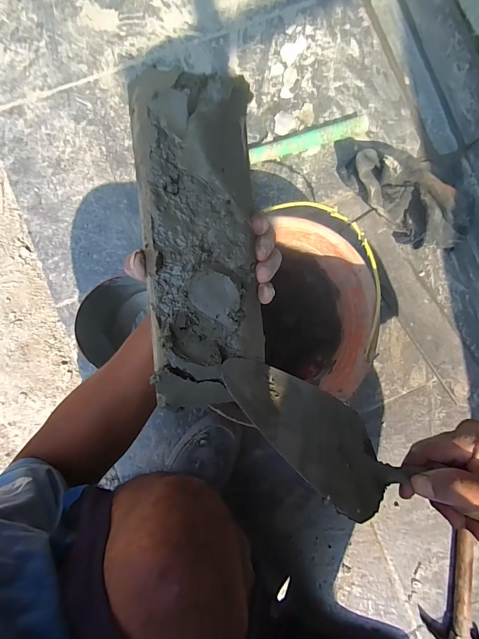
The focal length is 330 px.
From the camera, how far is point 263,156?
61.7 cm

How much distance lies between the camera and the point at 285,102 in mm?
659

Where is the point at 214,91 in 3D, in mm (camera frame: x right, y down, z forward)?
(-16, -147, 212)

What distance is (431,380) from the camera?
628mm

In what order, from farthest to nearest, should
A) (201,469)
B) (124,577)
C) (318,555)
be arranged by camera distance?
(318,555) → (201,469) → (124,577)

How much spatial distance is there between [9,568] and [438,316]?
699mm

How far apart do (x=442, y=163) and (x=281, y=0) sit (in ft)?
1.563

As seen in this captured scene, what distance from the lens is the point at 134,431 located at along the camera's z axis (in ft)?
1.205

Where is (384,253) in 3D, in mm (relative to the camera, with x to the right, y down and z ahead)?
(281, -127, 635)

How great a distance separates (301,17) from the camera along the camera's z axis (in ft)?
2.214

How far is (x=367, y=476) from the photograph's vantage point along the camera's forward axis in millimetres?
251

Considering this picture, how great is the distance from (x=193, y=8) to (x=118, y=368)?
0.758 metres

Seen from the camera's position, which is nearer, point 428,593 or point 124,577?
point 124,577

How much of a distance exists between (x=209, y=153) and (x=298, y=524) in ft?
2.095

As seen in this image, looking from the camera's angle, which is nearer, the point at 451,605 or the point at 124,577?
the point at 124,577

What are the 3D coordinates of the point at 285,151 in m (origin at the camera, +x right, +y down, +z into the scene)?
(0.087, -0.318, 0.619)

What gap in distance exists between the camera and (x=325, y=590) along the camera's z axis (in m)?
0.599

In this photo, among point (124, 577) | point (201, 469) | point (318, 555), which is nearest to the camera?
point (124, 577)

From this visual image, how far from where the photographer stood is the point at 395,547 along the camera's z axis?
0.609 metres

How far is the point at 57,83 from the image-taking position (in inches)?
25.33

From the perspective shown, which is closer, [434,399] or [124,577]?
[124,577]

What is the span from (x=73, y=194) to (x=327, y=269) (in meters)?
0.499

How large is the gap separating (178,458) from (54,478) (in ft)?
0.975
